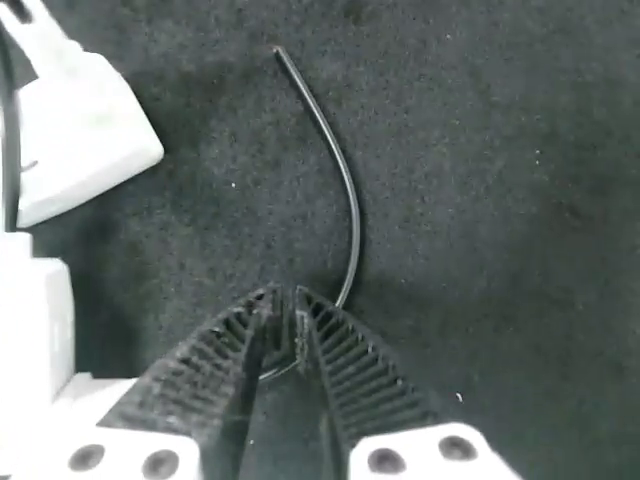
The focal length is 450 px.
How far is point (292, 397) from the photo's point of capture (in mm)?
155

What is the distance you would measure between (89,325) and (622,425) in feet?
0.640

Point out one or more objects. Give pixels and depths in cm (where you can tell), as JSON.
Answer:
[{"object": "white plug", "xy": [80, 141], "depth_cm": 14.8}, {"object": "thin black wire", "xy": [351, 196]}]

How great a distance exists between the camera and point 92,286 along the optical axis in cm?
15.9

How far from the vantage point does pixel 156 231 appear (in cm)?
16.1

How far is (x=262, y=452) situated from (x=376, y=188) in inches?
4.01

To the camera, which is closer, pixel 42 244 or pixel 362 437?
pixel 362 437

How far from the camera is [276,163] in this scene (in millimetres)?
165

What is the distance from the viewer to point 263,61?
16.7cm

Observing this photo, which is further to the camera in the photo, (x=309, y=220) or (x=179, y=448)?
(x=309, y=220)

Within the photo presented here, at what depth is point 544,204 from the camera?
0.169 metres

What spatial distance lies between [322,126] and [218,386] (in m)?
0.103

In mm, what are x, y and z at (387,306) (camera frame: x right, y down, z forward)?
(21, 24, 163)

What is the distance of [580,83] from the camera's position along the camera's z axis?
0.172 metres

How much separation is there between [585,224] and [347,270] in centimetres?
9.1

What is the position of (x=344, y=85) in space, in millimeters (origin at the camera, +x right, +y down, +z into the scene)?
(6, -58, 168)

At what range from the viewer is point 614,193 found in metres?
0.171
